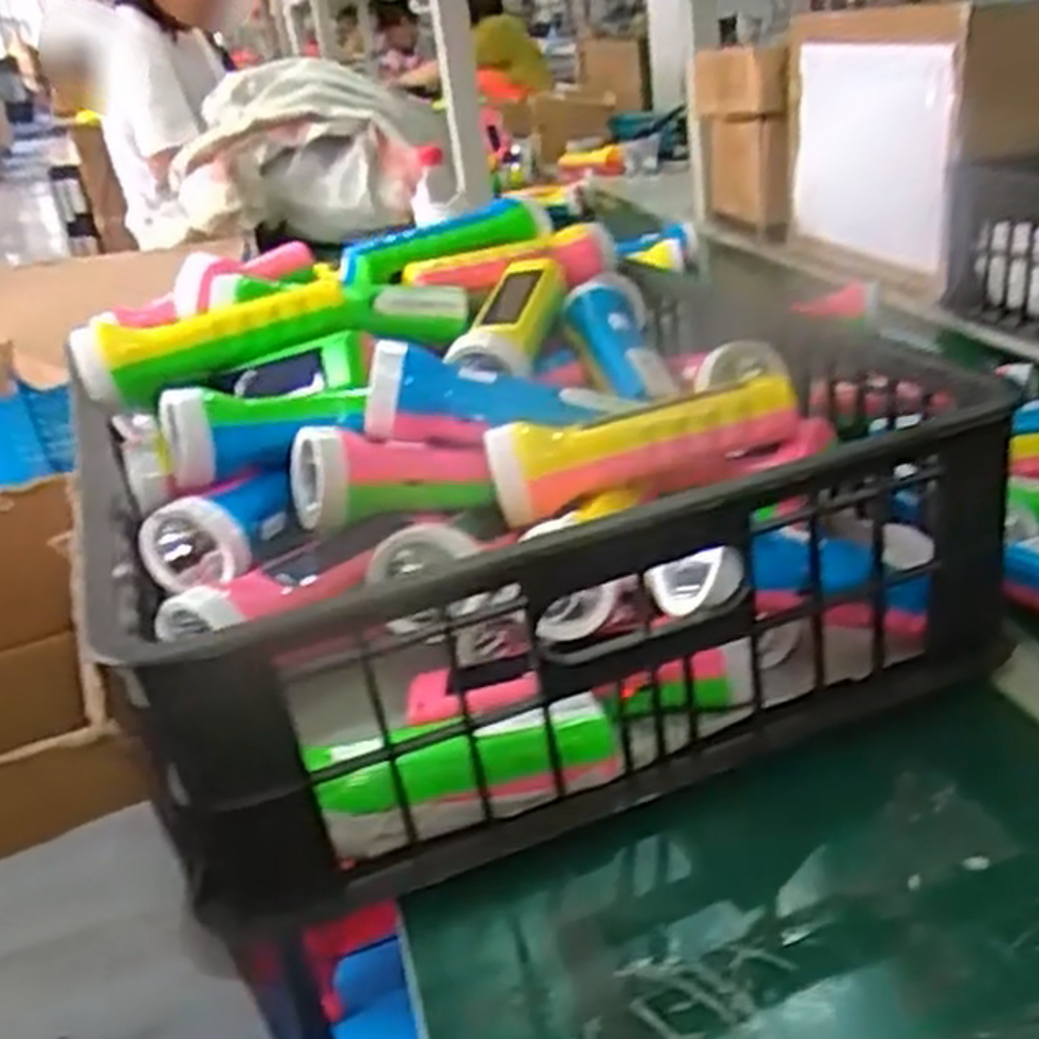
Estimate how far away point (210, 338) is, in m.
0.677
